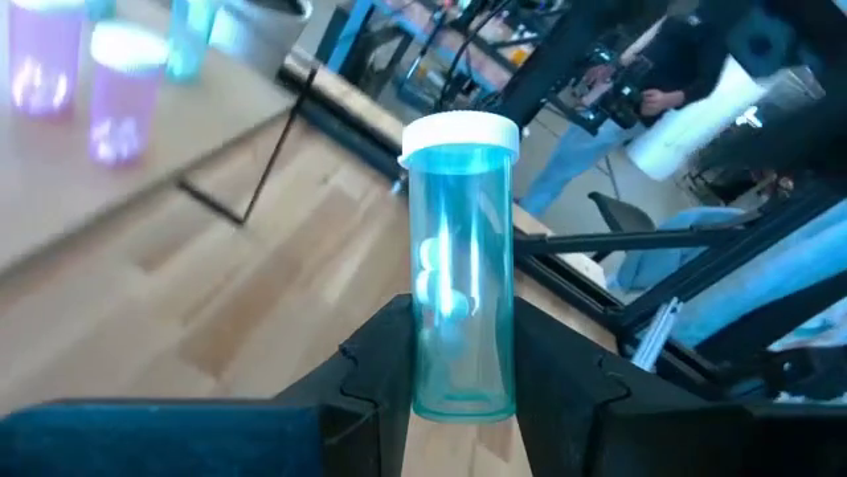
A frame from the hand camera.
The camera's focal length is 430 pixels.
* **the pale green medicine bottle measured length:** 7 centimeters.
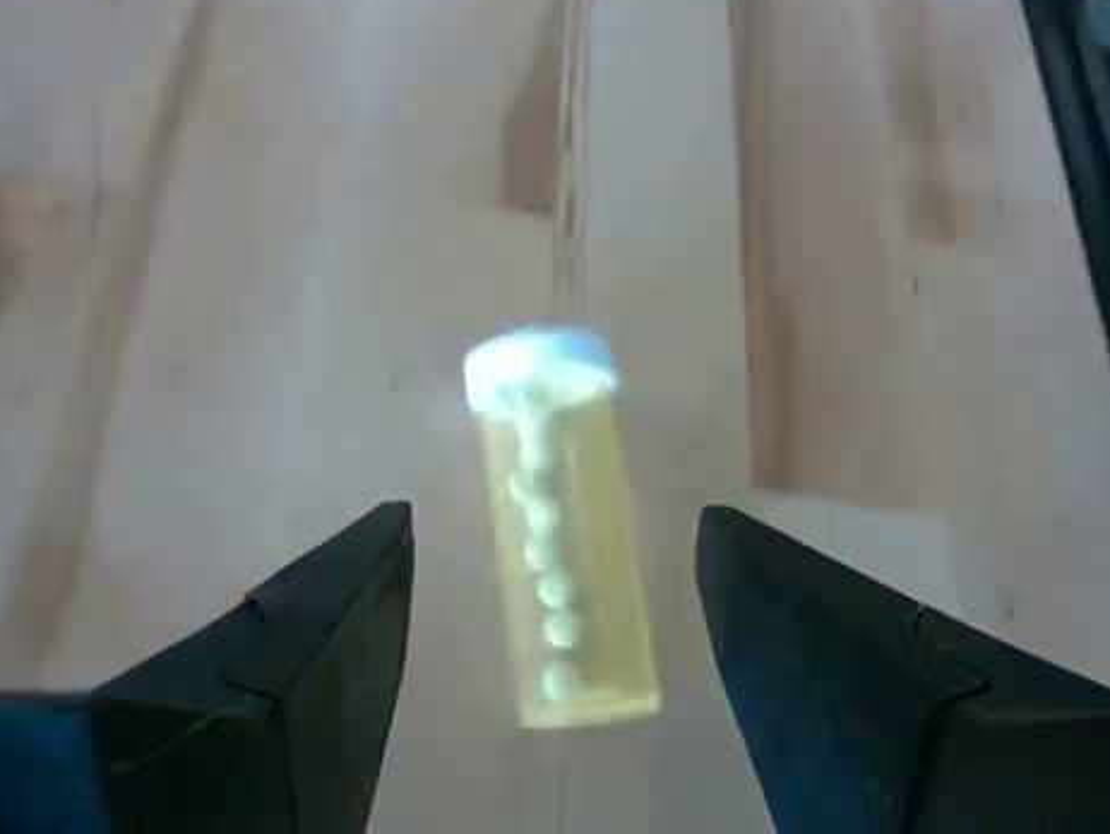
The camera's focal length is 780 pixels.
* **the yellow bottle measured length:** 7 centimeters.
